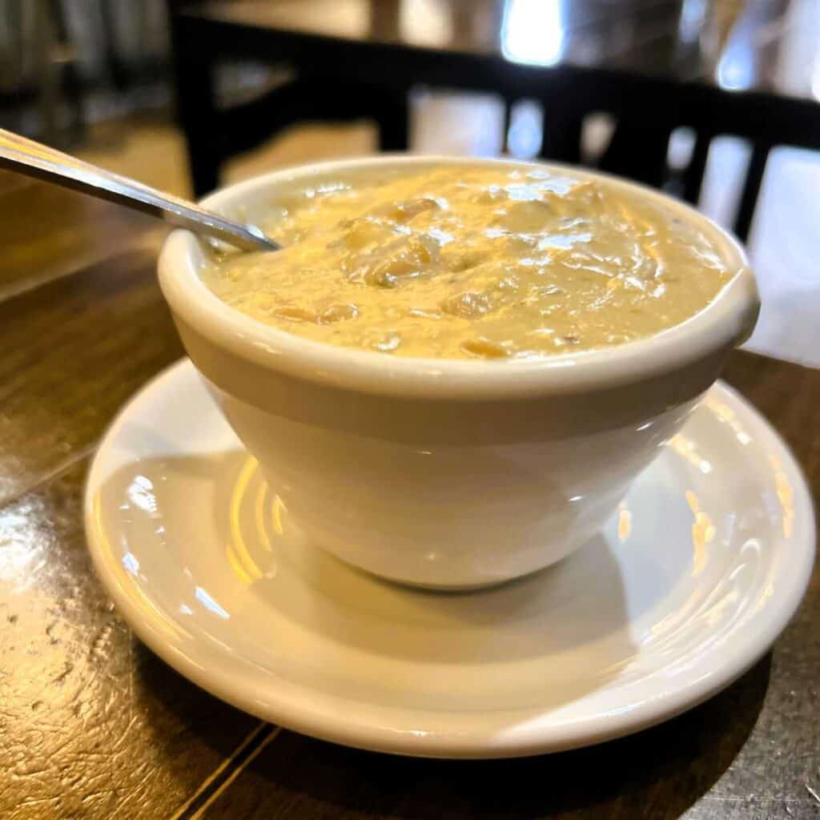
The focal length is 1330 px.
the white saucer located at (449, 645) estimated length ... 14.1 cm
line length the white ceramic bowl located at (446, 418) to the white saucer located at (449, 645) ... 5.5 cm
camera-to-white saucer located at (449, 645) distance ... 26.0 cm
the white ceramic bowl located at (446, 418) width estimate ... 8.4 cm
